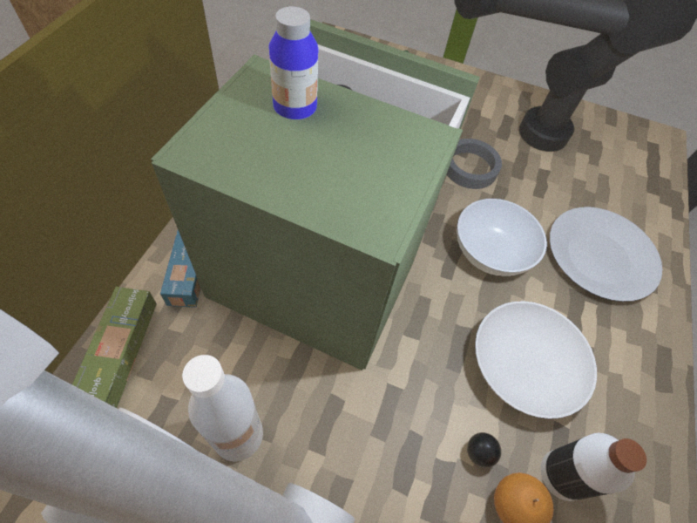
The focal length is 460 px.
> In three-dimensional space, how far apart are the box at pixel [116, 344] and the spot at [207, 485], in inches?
I get 12 inches.
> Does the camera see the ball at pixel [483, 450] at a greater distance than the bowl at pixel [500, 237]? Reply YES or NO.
NO
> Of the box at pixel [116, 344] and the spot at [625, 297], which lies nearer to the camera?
That's the box at pixel [116, 344].
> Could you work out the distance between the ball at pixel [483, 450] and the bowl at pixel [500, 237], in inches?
14 inches
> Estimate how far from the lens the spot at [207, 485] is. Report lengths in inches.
13 inches from the camera.
